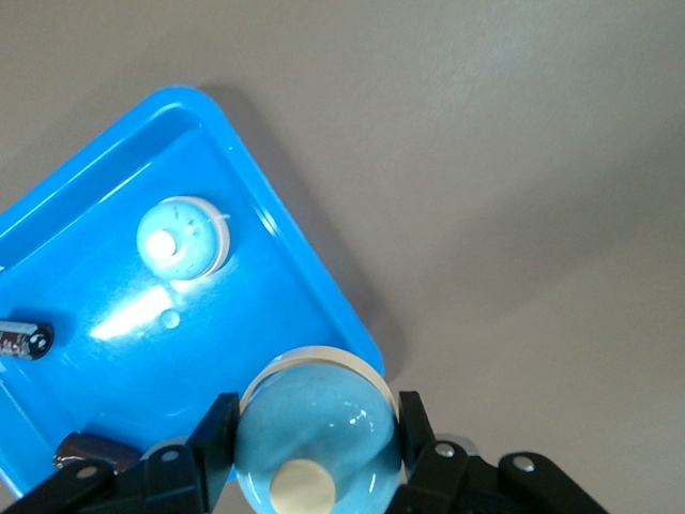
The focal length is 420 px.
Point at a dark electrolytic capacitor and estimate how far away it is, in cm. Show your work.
Position in the image: (23, 339)
Opposite edges: (24, 357), (27, 322)
Apparent size = sqrt((27 - 24)^2 + (357 - 322)^2) = 35 px
Real size ≈ 2.7 cm
Depth = focal length * real size / apparent size = 420 * 2.7 / 35 = 32.4 cm
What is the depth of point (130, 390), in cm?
35.1
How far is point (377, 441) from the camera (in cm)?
13.0
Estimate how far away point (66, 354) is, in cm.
35.1
